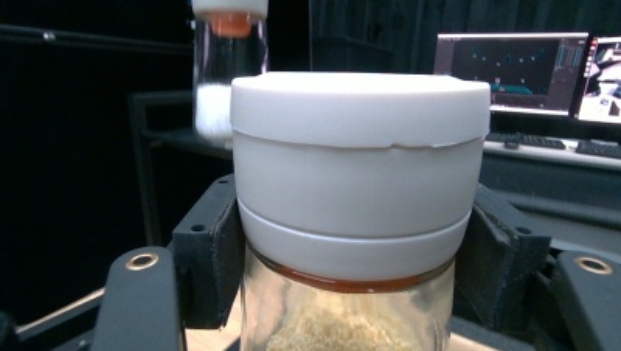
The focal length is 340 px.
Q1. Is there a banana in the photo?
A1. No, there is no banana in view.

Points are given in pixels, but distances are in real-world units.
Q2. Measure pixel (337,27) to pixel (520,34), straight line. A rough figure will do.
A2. 119 centimetres

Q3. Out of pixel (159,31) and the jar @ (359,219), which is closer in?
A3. the jar @ (359,219)

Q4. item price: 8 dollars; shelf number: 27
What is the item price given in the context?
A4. 8 dollars

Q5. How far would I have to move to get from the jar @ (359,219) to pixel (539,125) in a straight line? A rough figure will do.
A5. 205 centimetres

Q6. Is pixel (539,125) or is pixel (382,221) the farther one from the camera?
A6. pixel (539,125)

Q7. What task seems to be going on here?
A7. A gripper seems to be grasping a lidded jar, perhaps to move or open it.

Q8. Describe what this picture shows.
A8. A gripper holds a clear container with a white lid and pale grains inside, with another white-topped container of white contents behind it and computer screens in the background.

